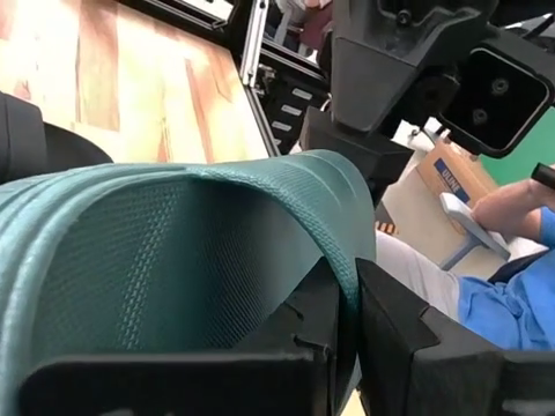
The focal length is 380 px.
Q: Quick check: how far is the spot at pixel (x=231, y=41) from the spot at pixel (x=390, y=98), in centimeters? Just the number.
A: 61.5
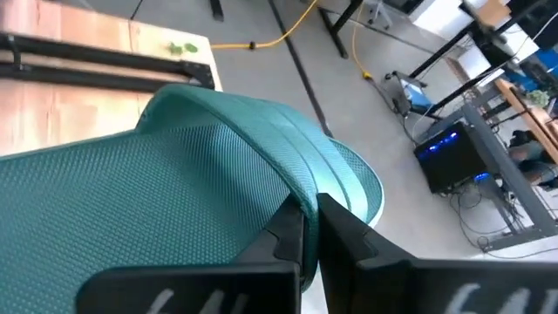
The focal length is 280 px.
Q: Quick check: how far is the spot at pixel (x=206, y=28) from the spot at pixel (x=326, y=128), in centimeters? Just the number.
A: 119.4
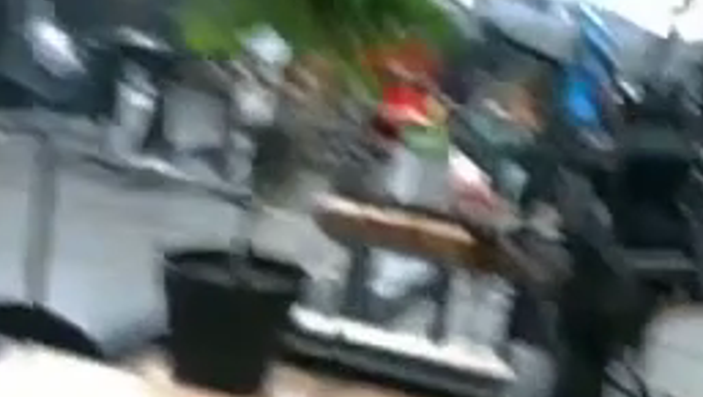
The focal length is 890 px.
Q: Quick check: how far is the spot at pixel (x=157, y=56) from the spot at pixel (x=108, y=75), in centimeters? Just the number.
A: 29.0
